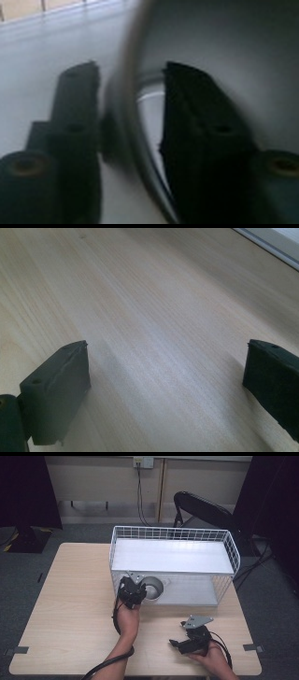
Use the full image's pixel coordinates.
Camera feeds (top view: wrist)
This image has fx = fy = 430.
depth of the spot at pixel [62, 3]: 26.3 cm.
depth of the spot at pixel [160, 199]: 8.1 cm.
depth of the spot at pixel [264, 166]: 7.5 cm.
depth of the spot at pixel [42, 154]: 7.2 cm.
